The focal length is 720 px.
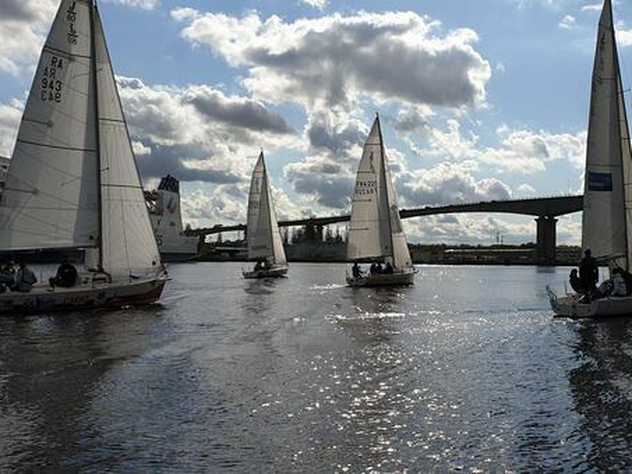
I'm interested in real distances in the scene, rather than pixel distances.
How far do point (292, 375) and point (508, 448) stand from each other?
6.19 metres

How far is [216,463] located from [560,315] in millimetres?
19535

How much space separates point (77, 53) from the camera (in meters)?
28.2

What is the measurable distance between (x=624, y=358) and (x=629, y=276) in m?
10.1

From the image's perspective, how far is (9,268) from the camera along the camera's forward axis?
89.2ft

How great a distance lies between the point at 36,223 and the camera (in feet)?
89.3

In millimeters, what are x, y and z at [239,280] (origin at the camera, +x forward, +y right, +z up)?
(60410, -6359, -3669)

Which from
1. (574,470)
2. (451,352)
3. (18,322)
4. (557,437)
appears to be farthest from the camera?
(18,322)

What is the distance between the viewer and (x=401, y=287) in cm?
4740

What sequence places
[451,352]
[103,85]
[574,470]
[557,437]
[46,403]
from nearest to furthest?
1. [574,470]
2. [557,437]
3. [46,403]
4. [451,352]
5. [103,85]

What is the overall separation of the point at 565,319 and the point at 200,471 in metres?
21.2

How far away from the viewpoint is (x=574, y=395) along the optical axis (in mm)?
12952

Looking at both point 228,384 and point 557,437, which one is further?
point 228,384

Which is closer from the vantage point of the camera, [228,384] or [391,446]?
[391,446]

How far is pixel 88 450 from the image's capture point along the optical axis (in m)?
9.17

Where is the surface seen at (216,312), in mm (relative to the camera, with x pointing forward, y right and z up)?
(29528, -4010, -3096)

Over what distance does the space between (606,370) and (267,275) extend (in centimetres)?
4773

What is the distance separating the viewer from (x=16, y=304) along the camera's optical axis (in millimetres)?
25907

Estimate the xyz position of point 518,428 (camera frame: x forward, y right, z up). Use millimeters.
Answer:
(10500, 2991, -2837)

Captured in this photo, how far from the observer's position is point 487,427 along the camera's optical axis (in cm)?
1055

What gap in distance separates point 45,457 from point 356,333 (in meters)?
14.1

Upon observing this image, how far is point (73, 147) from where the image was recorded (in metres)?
27.9

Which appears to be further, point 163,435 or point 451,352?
point 451,352
